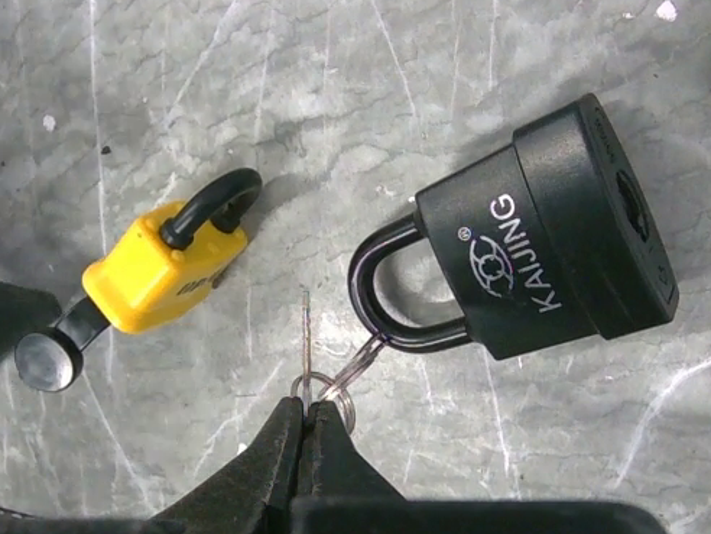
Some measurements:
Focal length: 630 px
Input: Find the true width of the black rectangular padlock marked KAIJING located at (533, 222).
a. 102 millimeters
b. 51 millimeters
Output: b
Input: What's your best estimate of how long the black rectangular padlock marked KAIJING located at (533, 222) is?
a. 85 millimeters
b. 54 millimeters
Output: a
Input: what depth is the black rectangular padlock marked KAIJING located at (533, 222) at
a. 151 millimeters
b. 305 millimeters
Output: a
